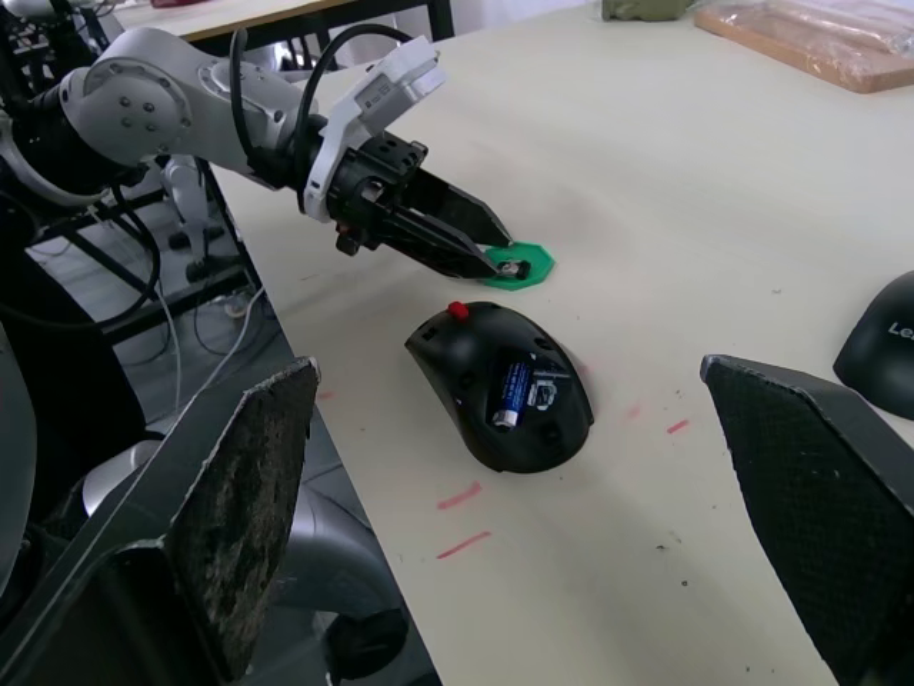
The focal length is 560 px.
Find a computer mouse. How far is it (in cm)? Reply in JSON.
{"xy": [509, 386], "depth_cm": 24.3}
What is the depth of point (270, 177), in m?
0.32
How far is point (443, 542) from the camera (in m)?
0.21
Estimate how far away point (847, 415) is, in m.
0.07
